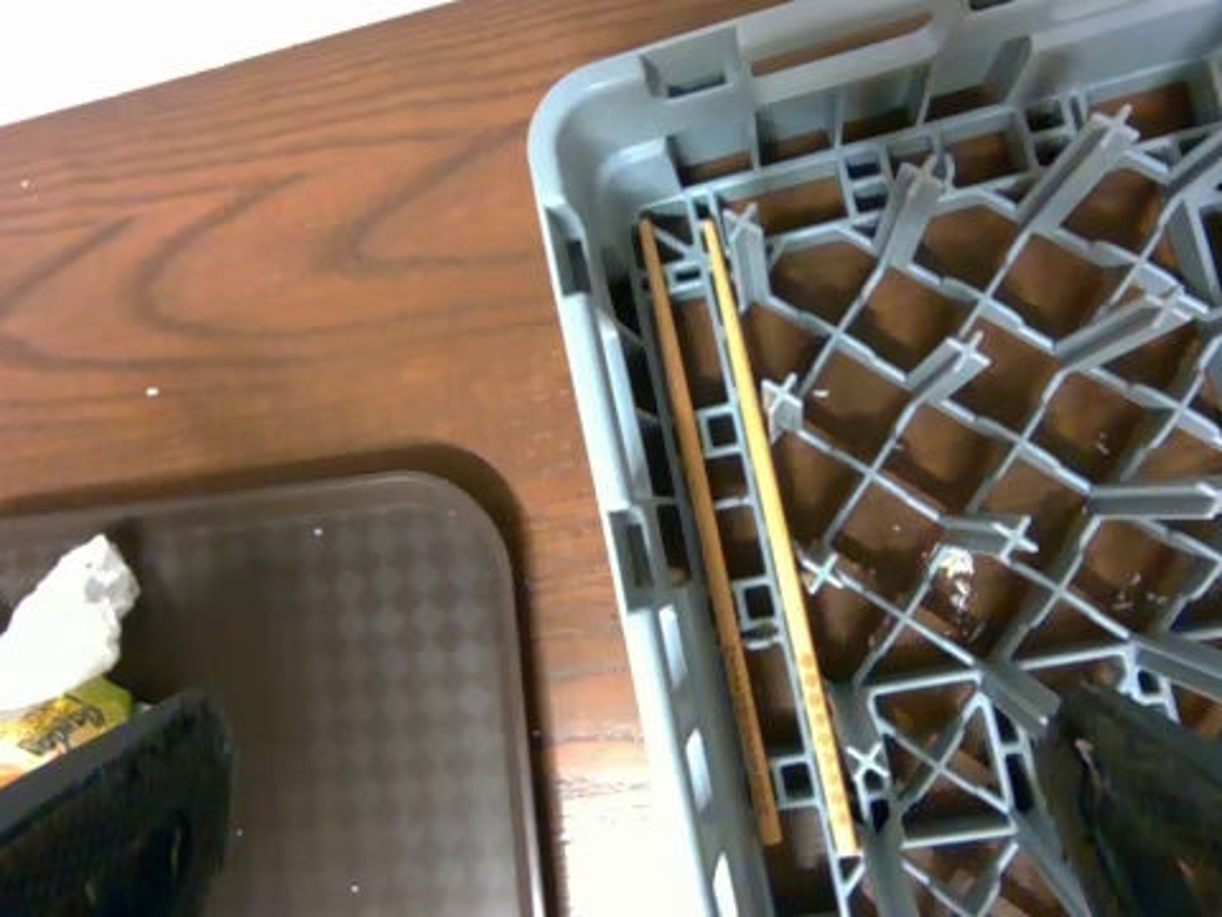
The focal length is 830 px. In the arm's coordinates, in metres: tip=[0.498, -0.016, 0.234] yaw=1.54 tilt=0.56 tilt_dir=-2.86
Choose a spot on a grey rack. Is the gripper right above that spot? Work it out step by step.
Grey rack: at (1014, 67)
Spot straight below the gripper: (738, 610)
Offset right in the image ≈ 0.096 m
Offset up in the image ≈ 0.187 m
Image right, in the arm's axes = (cos(yaw), sin(yaw)) = (cos(1.54), sin(1.54)) = (0.031, 1.000)
Image up, in the arm's axes = (-sin(yaw), cos(yaw)) = (-1.000, 0.031)
Move = offset right * image right + offset up * image up = 0.096 * (0.031, 1.000) + 0.187 * (-1.000, 0.031) = (-0.184, 0.102) m
Goal = tip + move = (0.498, -0.016) + (-0.184, 0.102) = (0.314, 0.086) m
Length of the move = sqrt((-0.184)^2 + 0.102^2) = 0.210 m
Lined up (within 0.02 m)? 0.210 >= 0.02, so no
